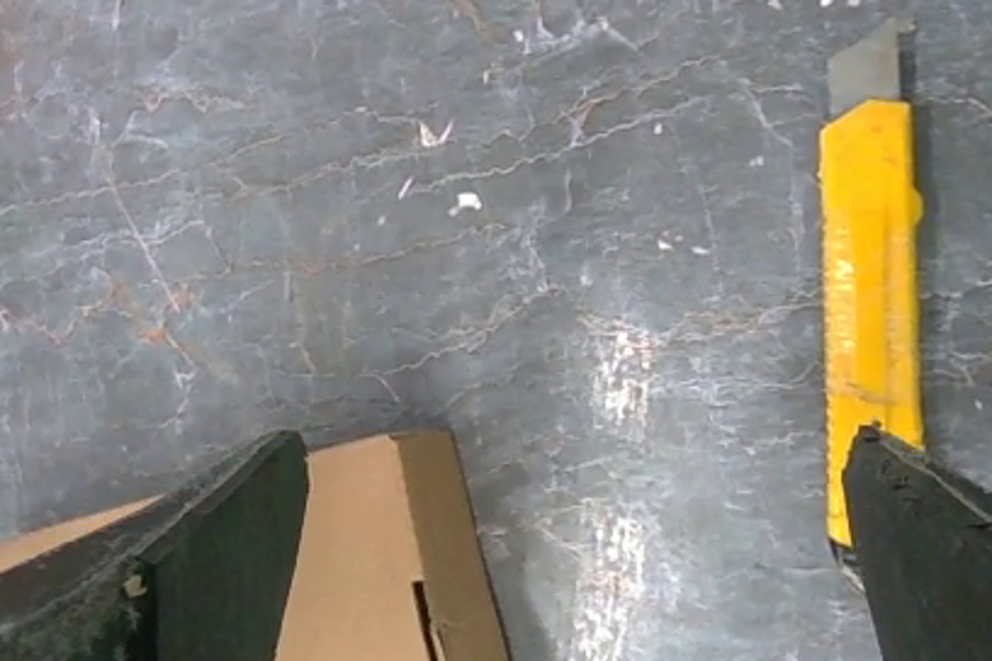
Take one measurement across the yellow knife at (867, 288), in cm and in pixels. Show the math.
Physical size ≈ 2.3 cm
Opposite edges: (823, 290), (920, 287)
Apparent size = √((920 − 823)² + (290 − 287)²) = 97 px
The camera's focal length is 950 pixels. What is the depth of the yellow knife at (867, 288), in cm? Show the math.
Depth = focal length × physical size / apparent size = 950 × 2.3 / 97 = 22.5 cm
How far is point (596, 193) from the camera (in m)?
0.276
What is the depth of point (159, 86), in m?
0.337
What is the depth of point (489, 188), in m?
0.289
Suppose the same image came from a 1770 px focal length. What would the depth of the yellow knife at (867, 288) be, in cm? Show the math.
Depth = focal length × physical size / apparent size = 1770 × 2.3 / 97 = 42.0 cm
